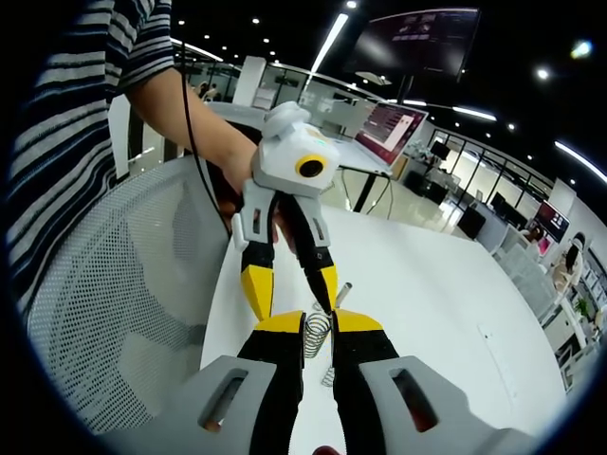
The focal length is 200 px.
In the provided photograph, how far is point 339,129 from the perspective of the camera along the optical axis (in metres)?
5.241

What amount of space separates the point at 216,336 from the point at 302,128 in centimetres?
26.1

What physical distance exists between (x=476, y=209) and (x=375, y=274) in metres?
4.911

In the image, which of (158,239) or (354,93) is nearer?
(158,239)

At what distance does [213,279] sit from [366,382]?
0.313 metres

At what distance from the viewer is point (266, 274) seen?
0.504 feet

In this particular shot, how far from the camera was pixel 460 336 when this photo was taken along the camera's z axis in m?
0.294

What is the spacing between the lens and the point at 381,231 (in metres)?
0.588

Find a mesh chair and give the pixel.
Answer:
(123, 313)

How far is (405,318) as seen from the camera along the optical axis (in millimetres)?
321

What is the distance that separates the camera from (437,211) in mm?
3993

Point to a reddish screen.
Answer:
[388,127]

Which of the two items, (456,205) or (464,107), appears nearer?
(464,107)

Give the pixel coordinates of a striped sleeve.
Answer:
[147,49]

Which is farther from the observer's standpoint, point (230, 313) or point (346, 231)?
point (346, 231)

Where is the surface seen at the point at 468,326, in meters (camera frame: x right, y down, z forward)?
(0.374, 0.244, 0.323)

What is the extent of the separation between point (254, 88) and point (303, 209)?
596.6 cm

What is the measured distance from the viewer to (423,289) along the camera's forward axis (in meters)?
0.406

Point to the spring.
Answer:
(317, 333)

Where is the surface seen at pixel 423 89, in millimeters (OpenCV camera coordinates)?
(2940, -3558, 3780)

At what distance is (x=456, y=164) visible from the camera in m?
4.465
